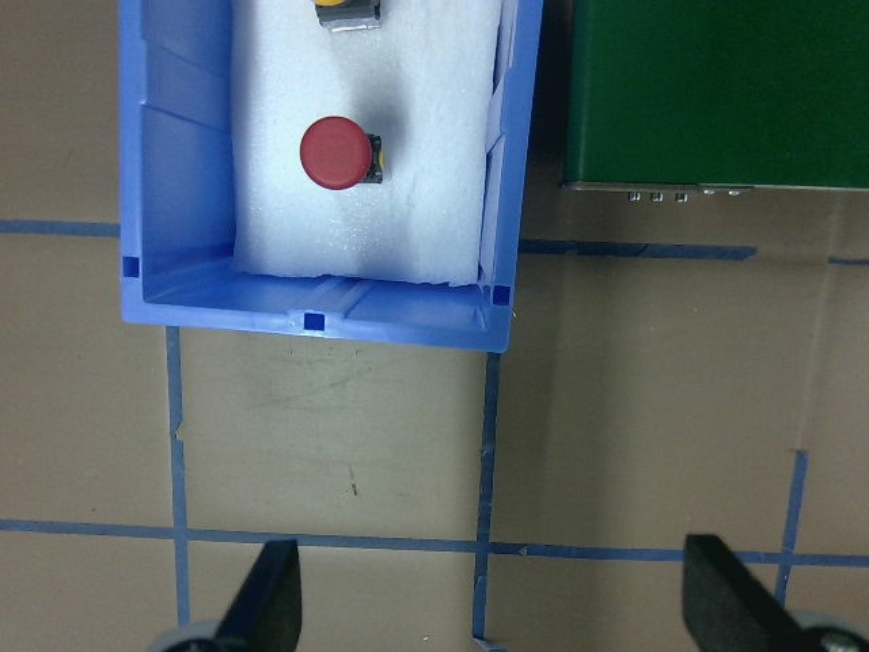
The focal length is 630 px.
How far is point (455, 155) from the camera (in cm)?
40.8
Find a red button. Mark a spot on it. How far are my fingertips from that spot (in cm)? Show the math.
Where the fingertips would meet: at (487, 554), depth ≈ 16.0 cm
Red button: at (334, 151), depth ≈ 33.4 cm
Forward = object depth - fingertip depth = 33.4 - 16.0 = 17.4 cm
Right of the fingertips ≈ -6.7 cm
Down from the fingertips ≈ -15.1 cm
Total distance = sqrt(forward^2 + right^2 + down^2) = sqrt(17.4^2 + (-6.7)^2 + (-15.1)^2) = 24.0 cm
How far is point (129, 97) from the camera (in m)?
0.31
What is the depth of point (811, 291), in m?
0.46
